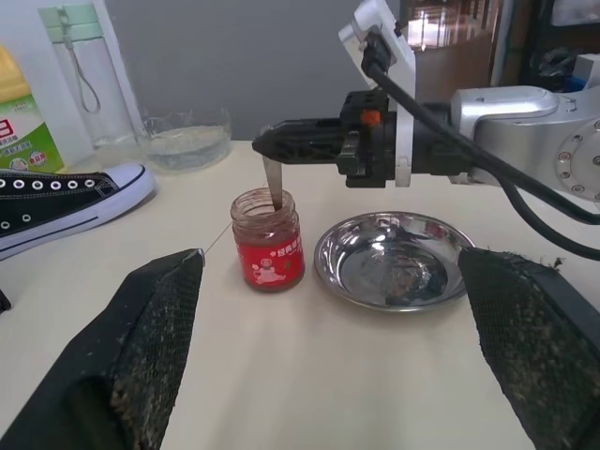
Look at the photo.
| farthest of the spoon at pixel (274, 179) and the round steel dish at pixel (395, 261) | round steel dish |
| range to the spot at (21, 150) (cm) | 48.4 |
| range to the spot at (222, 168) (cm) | 59.8 |
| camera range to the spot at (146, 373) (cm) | 6.5 |
